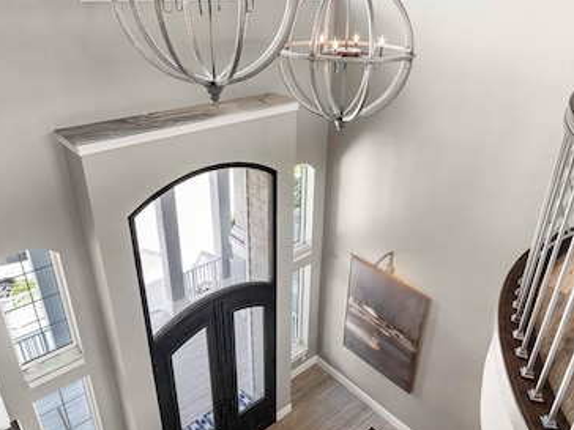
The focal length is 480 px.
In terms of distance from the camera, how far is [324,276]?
6621 millimetres

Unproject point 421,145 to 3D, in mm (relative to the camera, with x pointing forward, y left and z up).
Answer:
(4855, -1367, 706)

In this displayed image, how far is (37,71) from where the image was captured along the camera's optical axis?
349 centimetres

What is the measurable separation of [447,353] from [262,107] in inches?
128

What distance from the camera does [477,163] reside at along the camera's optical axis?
4406 millimetres

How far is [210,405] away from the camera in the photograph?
555 centimetres

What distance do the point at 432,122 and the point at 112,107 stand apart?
2.93m

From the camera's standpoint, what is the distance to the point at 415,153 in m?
4.94

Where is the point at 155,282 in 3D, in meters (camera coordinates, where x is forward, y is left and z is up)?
(4.96, 1.34, -0.68)

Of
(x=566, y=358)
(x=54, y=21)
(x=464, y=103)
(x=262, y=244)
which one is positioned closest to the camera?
(x=566, y=358)

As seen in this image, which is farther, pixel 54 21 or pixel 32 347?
pixel 32 347

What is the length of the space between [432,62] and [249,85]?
1.76 metres

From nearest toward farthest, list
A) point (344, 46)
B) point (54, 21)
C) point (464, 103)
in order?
1. point (344, 46)
2. point (54, 21)
3. point (464, 103)

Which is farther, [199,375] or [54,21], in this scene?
[199,375]

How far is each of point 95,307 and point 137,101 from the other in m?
1.90

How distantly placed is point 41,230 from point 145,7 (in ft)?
6.45

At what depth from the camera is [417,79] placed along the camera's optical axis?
4.65 meters

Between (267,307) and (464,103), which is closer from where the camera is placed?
(464,103)

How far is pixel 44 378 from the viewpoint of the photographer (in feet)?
14.4

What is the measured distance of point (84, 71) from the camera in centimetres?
372

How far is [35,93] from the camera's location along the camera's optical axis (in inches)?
139

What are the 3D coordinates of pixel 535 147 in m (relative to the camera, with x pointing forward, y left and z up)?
(3.92, -2.04, 0.56)

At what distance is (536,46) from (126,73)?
3.27 metres
